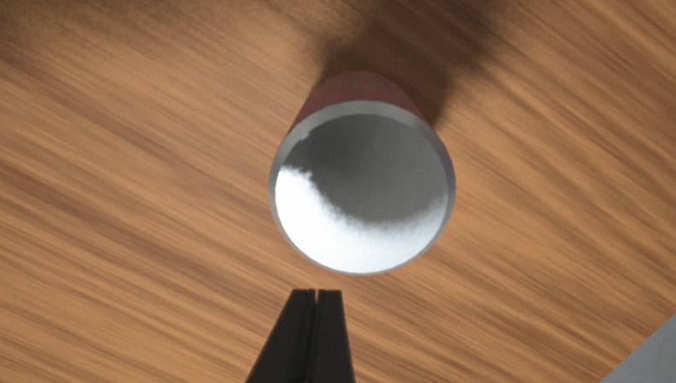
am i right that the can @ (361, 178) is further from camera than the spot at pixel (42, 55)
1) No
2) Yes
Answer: 1) No
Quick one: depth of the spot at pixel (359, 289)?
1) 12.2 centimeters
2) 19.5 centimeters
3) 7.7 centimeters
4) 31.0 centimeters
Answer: 4) 31.0 centimeters
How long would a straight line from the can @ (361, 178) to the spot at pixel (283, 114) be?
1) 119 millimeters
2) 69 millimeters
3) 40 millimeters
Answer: 1) 119 millimeters
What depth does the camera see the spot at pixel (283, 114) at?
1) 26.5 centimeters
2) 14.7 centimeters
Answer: 1) 26.5 centimeters
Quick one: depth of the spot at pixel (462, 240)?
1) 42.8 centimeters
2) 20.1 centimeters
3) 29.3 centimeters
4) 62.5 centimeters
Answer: 3) 29.3 centimeters
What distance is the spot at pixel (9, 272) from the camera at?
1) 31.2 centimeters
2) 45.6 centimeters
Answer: 1) 31.2 centimeters
